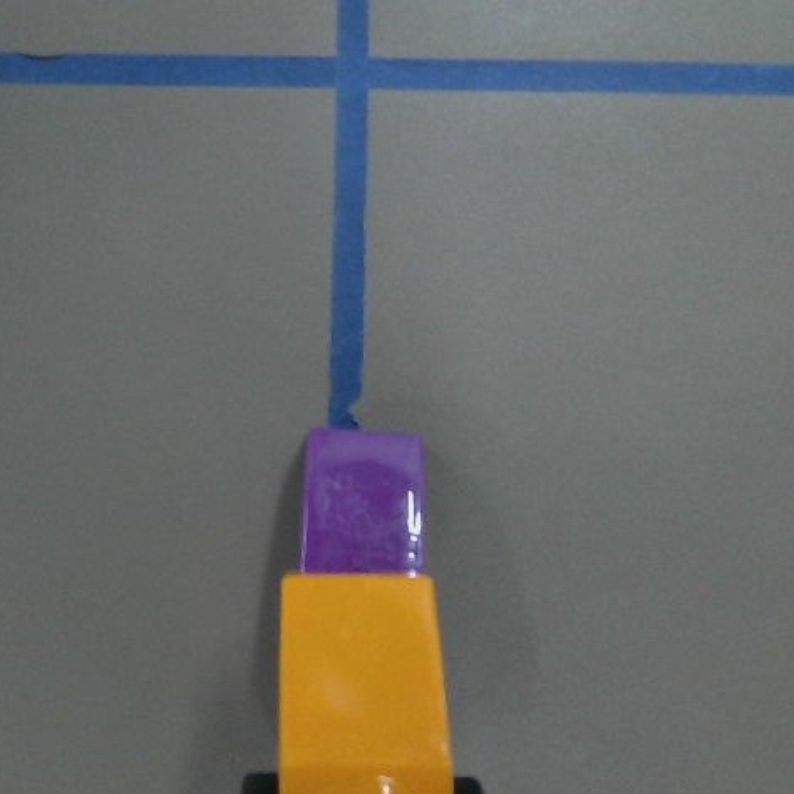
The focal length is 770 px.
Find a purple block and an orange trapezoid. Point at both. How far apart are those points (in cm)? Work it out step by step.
Purple block: pixel (359, 500), depth ≈ 19.6 cm
Orange trapezoid: pixel (364, 679), depth ≈ 14.8 cm
Difference in the image plane ≈ 2.8 cm
Depth difference = 19.6 − 14.8 = 4.8 cm
Total distance = √(difference in the image plane² + depth difference²) = √(2.8² + 4.8²) = 5.6 cm
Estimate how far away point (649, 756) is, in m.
0.218
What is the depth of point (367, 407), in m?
0.228
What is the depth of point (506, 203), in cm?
23.3
